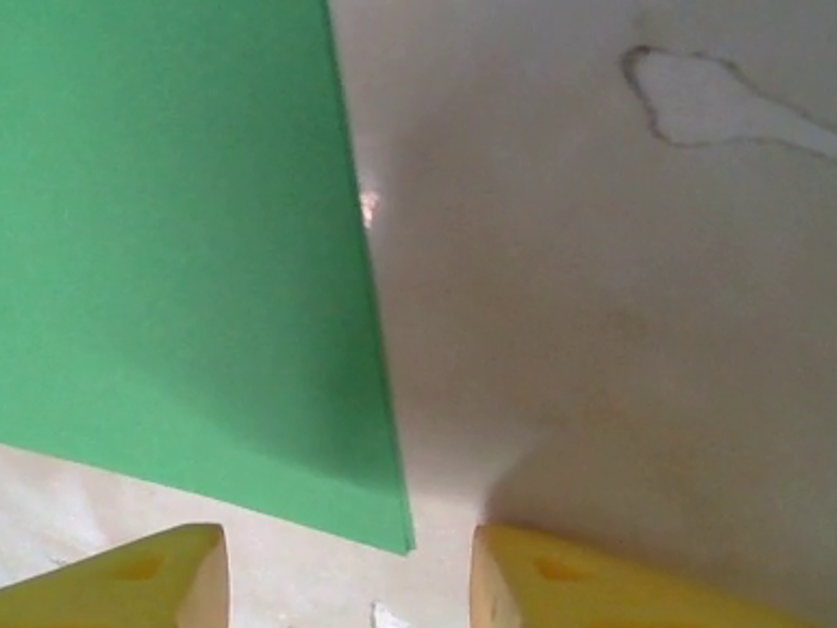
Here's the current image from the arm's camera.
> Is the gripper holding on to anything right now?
No, its fingers are open with nothing held between them.
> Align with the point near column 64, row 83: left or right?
left
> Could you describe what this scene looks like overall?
A flat green sheet-like item with straight edges lies on a pale, glossy surface that has faint stains and a dark irregular outline on it. Two yellow gripper fingers reach in from the bottom of the view. Soft shadows fall across the surface.
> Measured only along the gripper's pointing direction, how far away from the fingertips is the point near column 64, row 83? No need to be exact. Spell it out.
two centimetres
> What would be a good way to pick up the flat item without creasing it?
Gently pinch it near an edge.
